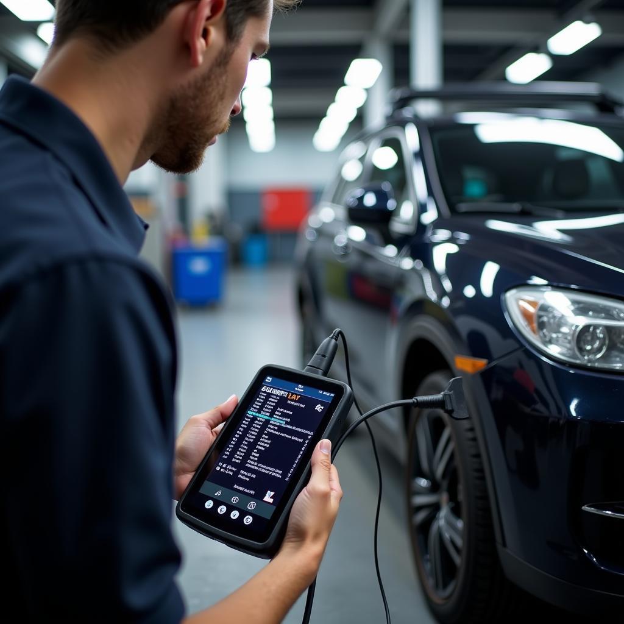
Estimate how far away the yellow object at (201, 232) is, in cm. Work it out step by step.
Edges: (200, 219), (200, 243)
Real size ≈ 38.1 cm
Size in pixels = 243 − 219 = 24 px
Focal length ≈ 670 px
Depth = focal length × real size / size in pixels = 670 × 38.1 / 24 = 1063.6 cm
